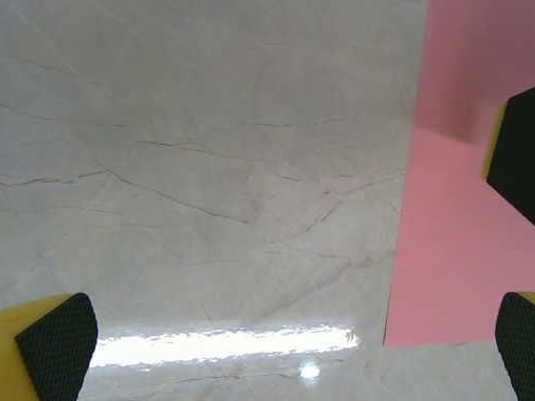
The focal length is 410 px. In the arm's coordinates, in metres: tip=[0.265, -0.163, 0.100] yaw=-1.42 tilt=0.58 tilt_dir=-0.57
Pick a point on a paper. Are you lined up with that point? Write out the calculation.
Paper: at (465, 252)
Spot straight below the gripper: (212, 239)
Gap right in the image ≈ 0.136 m
Gap up in the image ≈ -0.020 m
Image right, in the arm's axes = (cos(yaw), sin(yaw)) = (cos(-1.42), sin(-1.42)) = (0.150, -0.989)
Image up, in the arm's axes = (-sin(yaw), cos(yaw)) = (0.989, 0.150)
Move = gap right * image right + gap up * image up = 0.136 * (0.150, -0.989) + (-0.020) * (0.989, 0.150) = (0.001, -0.138) m
Goal = tip + move = (0.265, -0.163) + (0.001, -0.138) = (0.266, -0.301) m
Distance to move = sqrt(0.001^2 + (-0.138)^2) = 0.138 m
Lined up (within 0.02 m)? 0.138 >= 0.02, so no
